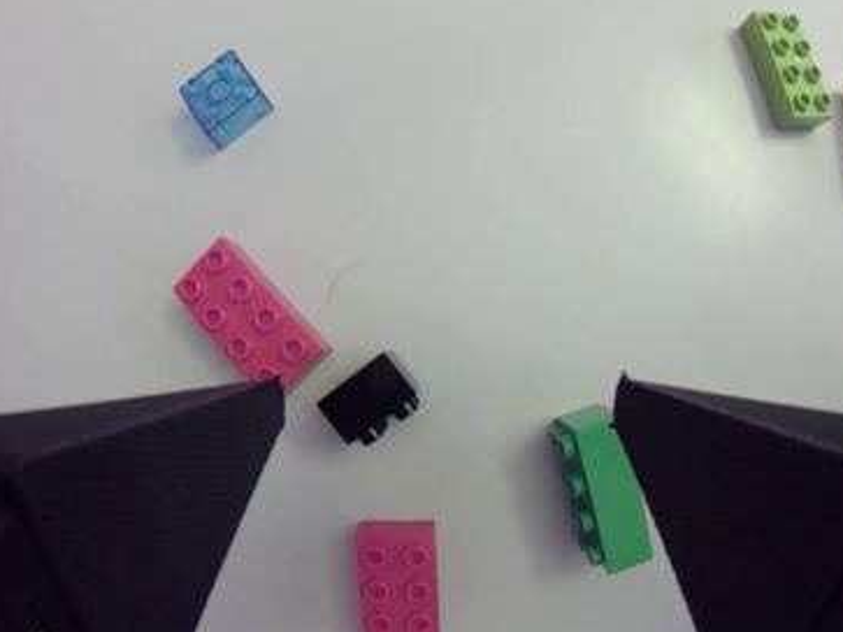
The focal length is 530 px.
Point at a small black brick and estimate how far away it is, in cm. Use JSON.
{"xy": [365, 398], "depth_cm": 17.7}
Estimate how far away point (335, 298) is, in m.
0.214
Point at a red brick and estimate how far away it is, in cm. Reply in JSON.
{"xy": [256, 307], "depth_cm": 19.3}
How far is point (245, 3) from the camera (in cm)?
23.8
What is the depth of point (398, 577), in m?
0.175
